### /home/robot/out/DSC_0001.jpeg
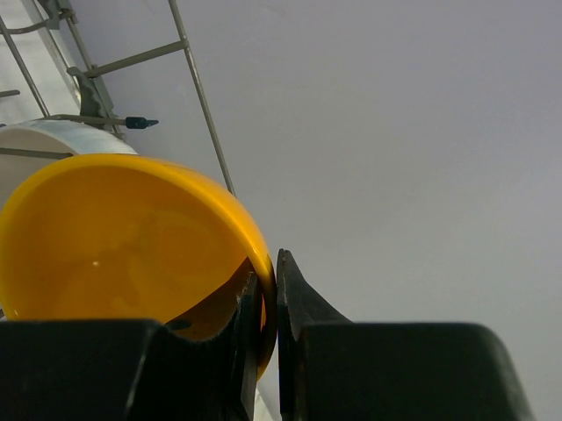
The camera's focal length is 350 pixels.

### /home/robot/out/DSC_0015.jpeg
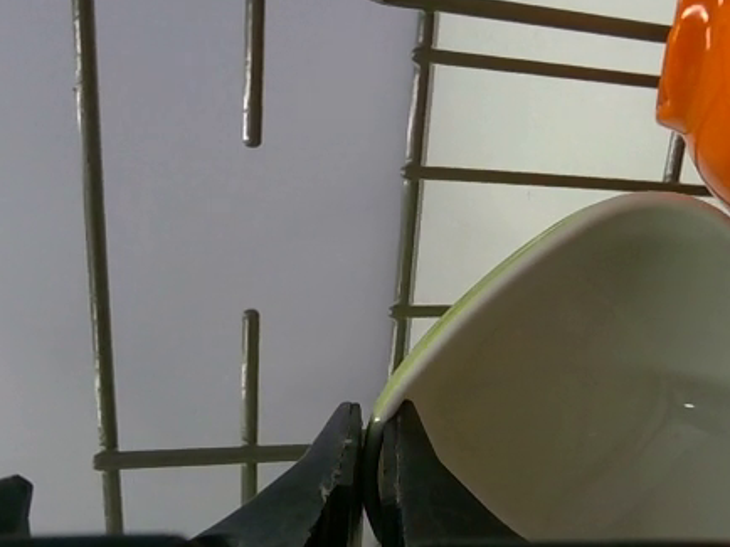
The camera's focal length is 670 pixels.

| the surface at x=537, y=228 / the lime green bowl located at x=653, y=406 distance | 30 cm. |
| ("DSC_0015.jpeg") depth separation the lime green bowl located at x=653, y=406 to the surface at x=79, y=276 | 58 cm. |
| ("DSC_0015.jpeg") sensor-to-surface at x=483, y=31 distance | 59 cm. |
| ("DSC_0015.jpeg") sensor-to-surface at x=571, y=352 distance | 16 cm. |
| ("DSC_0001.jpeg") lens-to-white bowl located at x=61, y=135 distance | 17 cm. |
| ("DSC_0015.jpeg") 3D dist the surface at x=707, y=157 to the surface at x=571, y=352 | 6 cm. |
